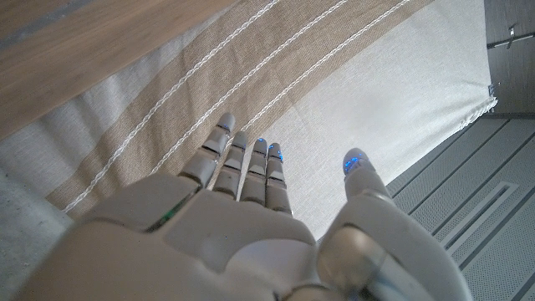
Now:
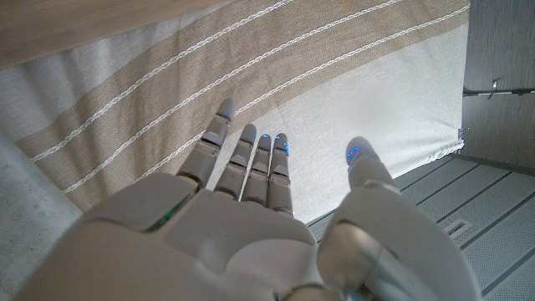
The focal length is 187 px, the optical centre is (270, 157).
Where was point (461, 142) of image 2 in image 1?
[493, 100]
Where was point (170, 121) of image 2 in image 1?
[189, 143]
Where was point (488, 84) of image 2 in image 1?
[504, 32]
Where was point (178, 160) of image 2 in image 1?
hidden
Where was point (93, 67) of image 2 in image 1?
[106, 106]
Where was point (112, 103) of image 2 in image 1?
[130, 138]
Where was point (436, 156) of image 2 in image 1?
[469, 120]
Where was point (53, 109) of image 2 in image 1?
[75, 157]
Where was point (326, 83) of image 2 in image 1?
[339, 69]
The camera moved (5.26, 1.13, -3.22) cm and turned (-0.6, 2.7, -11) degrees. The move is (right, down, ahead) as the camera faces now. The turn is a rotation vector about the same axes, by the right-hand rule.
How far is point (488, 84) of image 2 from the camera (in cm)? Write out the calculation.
Match in image 1: (504, 32)
Lens distortion: small, but non-square pixels can throw off triangulation
Depth ≈ 143.7 cm
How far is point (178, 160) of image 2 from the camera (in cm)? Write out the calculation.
Match in image 1: hidden, so can't triangulate
Depth ≈ 62.8 cm
